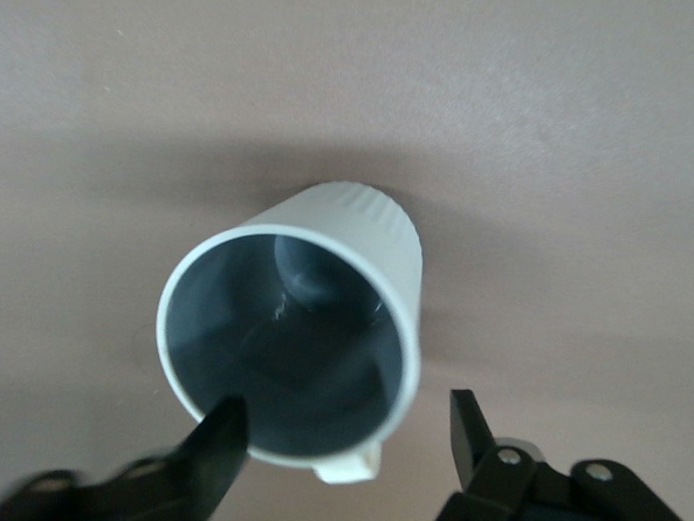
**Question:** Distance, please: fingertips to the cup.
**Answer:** roughly 71 mm

